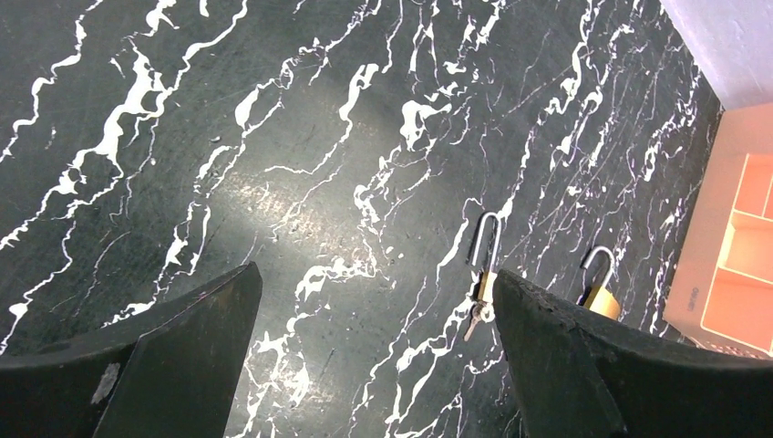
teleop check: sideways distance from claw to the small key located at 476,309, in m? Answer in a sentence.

To line the gripper up with the small key located at 476,309, it needs to move 0.089m to the right.

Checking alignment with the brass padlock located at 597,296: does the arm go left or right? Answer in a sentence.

Compared with the jaws, the brass padlock located at 597,296 is off to the right.

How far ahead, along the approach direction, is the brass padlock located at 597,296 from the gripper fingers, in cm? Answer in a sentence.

The remaining forward travel before the fingers are even with the brass padlock located at 597,296 is 12.6cm.

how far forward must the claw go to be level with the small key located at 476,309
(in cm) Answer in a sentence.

In the pointing direction, the distance still to close between the jaws and the small key located at 476,309 is 8.4cm.

